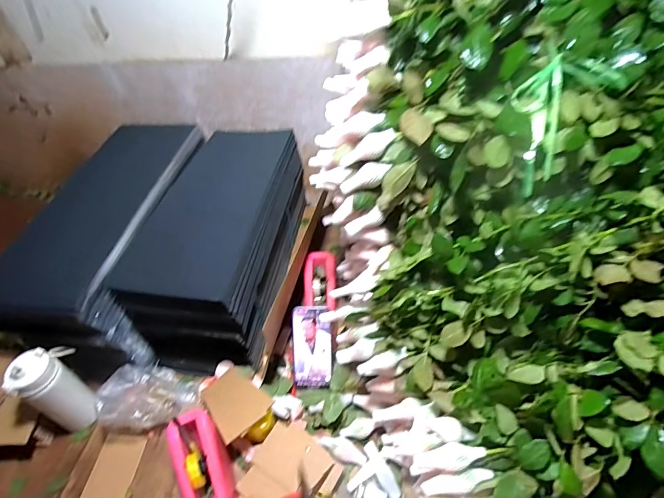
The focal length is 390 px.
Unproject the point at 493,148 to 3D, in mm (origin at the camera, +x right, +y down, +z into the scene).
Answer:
(223, -139, 557)

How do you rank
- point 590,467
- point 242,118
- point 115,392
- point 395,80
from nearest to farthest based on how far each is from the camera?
point 590,467 < point 395,80 < point 115,392 < point 242,118

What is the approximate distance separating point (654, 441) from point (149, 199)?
872 millimetres

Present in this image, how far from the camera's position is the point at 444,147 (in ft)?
1.824

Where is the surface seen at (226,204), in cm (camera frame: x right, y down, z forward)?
(-24.9, -10.4, 89.9)

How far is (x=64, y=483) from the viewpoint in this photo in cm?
65.5

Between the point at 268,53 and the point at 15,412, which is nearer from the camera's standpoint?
the point at 15,412

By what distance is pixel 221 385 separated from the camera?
28.56 inches

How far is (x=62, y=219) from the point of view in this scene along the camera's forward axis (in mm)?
793

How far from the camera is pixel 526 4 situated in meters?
0.586

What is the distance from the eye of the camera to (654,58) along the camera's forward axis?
0.583 metres

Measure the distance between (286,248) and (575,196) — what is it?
1.983 ft

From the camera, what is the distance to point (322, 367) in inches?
29.20

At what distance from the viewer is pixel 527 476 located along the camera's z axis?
479 mm

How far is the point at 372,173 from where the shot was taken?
0.590m

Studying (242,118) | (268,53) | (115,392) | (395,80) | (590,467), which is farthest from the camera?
(242,118)

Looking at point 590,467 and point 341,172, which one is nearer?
point 590,467

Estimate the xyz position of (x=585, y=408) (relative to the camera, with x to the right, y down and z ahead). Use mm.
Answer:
(307, 194, 482)

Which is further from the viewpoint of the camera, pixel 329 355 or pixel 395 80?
pixel 329 355

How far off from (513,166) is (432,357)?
310 millimetres

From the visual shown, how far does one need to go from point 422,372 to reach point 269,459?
30.2 cm

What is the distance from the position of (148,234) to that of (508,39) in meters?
0.701

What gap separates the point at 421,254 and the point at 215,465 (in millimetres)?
472
